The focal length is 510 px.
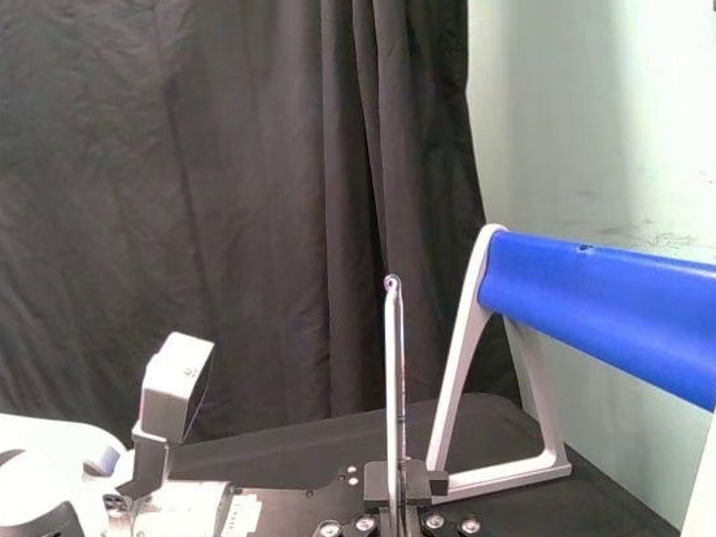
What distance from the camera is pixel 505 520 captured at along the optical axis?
0.472 metres

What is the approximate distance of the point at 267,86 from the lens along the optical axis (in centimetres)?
112.6

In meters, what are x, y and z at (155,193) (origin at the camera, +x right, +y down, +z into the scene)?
(-0.471, -0.172, 1.197)

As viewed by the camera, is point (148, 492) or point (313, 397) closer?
point (148, 492)

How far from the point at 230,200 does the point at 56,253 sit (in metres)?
0.468

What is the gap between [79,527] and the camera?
0.312 metres

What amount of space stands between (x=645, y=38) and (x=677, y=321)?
0.658 m

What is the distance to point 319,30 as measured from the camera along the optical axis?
104.8 centimetres

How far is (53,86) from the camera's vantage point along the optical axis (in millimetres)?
1193

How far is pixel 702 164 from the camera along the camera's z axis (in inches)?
26.75

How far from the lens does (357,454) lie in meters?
0.621

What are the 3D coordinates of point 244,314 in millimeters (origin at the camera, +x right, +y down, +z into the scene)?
(-267, 109, 1204)

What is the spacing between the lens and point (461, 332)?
491 mm

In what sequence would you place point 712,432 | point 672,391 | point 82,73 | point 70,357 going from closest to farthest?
1. point 712,432
2. point 672,391
3. point 82,73
4. point 70,357

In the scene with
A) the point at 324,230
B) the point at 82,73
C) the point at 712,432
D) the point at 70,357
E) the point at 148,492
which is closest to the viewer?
the point at 712,432

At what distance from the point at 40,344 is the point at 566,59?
135.8cm

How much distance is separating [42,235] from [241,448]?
0.902 meters

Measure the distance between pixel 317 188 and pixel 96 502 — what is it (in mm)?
841

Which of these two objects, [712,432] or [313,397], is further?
[313,397]

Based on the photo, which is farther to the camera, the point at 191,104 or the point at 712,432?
the point at 191,104

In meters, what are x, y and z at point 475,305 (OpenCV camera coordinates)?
(0.112, 0.035, 0.484)

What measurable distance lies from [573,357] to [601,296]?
0.807m

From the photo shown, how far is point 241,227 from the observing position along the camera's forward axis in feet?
3.864
